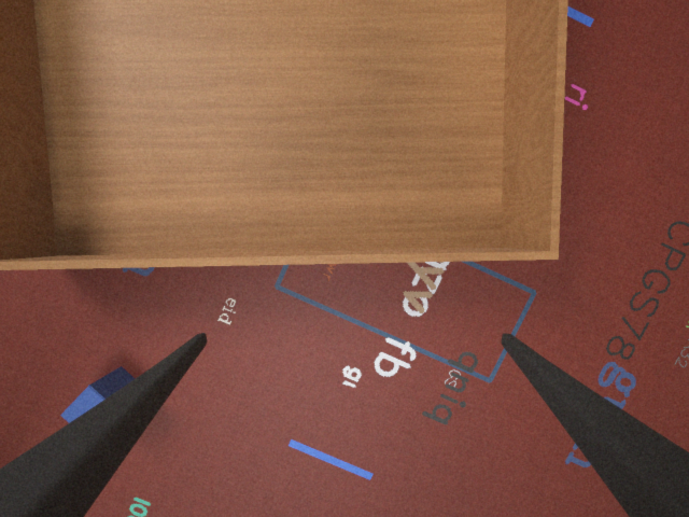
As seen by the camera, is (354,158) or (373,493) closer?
(354,158)

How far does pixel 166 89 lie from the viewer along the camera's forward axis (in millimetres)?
191

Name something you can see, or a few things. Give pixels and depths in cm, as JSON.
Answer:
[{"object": "bin", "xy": [279, 131], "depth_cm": 19.3}]

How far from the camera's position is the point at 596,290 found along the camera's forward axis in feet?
0.676

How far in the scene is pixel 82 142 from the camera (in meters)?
0.193

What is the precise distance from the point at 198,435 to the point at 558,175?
28.2 cm

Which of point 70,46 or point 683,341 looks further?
point 683,341

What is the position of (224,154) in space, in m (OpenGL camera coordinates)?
(-0.080, 0.069, -0.194)

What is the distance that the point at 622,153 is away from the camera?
7.84 inches

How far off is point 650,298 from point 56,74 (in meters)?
0.430

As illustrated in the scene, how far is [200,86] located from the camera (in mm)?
191

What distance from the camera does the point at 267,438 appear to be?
0.213m

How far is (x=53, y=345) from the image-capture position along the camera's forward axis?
8.12 inches

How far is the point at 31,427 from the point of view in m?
0.211

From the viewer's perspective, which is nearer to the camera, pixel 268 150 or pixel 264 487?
pixel 268 150

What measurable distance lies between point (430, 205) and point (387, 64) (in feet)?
0.314

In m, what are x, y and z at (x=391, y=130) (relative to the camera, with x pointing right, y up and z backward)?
(0.031, 0.085, -0.194)

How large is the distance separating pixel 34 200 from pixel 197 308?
0.118 meters
